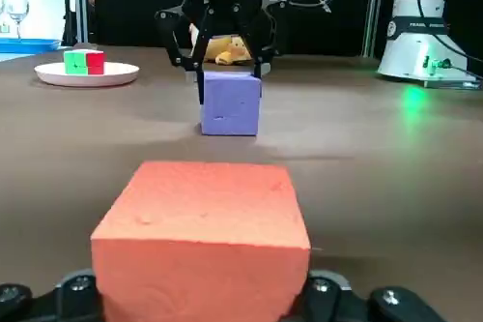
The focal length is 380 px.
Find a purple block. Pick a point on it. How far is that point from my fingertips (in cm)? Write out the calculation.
Where the fingertips would meet: pixel (212, 246), depth ≈ 15.6 cm
Purple block: pixel (232, 105), depth ≈ 39.4 cm
Ahead = object depth − fingertip depth = 39.4 − 15.6 = 23.8 cm
Right of the fingertips ≈ 0.8 cm
Down from the fingertips ≈ -7.1 cm
Distance = √(ahead² + right² + down²) = √(23.8² + 0.8² + (-7.1)²) = 24.8 cm
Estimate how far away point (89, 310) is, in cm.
9.2
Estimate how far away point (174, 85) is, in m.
0.691
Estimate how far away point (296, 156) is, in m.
0.354
